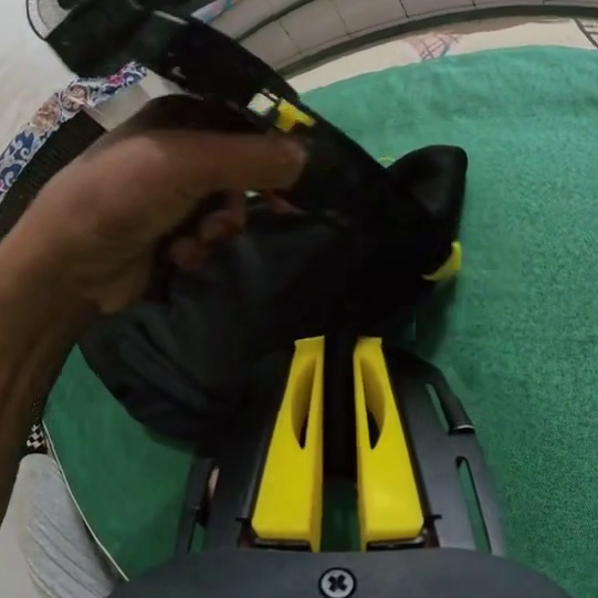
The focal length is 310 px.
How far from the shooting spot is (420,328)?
19.3 cm

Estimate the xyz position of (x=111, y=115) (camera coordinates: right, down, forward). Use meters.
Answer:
(-0.885, -0.865, 1.201)

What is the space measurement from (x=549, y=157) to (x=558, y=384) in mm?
200

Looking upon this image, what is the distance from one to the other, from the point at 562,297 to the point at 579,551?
14.7 cm

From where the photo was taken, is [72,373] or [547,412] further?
[72,373]

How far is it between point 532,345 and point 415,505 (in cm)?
14.5

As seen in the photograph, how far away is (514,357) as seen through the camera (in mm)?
149

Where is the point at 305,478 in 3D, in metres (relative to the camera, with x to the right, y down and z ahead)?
(0.001, 0.041, 0.065)

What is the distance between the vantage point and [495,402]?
0.471 ft

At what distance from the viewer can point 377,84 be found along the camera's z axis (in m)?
0.406

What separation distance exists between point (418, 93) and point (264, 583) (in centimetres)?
46.7

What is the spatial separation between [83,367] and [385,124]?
26.30 inches

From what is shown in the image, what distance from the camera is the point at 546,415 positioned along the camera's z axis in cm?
12.3

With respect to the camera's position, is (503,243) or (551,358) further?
(503,243)

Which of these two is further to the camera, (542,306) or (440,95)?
(440,95)

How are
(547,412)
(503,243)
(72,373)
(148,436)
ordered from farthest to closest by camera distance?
1. (72,373)
2. (148,436)
3. (503,243)
4. (547,412)

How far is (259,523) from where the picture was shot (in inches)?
2.19

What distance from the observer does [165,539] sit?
0.753 ft

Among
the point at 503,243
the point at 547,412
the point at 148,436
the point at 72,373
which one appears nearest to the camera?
the point at 547,412

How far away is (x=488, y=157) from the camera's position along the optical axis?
23.7 cm

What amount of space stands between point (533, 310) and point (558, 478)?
0.101 meters

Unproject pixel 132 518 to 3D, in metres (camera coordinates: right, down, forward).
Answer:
(-0.199, 0.233, 0.268)

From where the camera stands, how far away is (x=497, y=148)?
236 millimetres
